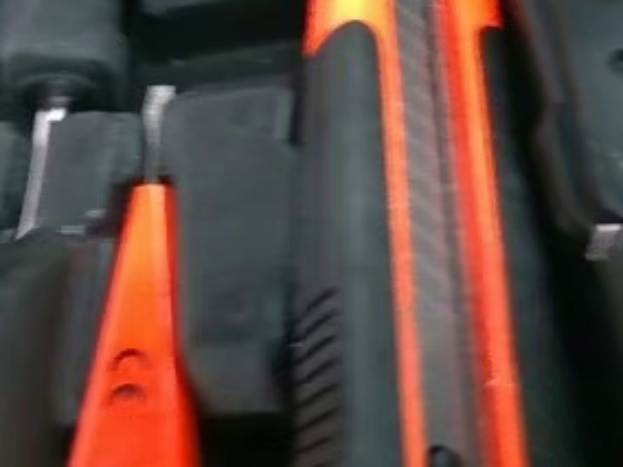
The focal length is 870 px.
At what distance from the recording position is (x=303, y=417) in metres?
0.106

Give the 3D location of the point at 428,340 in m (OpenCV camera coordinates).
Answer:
(0.014, 0.013, 0.105)

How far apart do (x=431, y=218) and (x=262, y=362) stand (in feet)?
0.096

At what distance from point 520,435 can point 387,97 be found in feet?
0.156

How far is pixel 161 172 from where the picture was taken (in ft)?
0.429

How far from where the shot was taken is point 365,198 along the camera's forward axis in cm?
11.2

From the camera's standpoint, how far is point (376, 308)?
105mm

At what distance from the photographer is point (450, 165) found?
0.119 metres

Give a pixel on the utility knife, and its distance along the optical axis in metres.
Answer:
(402, 316), 0.105 metres

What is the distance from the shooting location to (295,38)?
150 mm

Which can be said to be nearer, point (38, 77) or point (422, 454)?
point (422, 454)

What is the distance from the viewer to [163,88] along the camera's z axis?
142 mm

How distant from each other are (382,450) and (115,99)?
78 millimetres

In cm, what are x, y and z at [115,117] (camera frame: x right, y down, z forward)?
(-3.1, -1.8, 13.6)

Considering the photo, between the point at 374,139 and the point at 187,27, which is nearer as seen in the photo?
the point at 374,139

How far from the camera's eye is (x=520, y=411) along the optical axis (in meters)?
0.105

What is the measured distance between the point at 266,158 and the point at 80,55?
0.128 feet

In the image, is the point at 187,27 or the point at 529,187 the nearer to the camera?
the point at 529,187
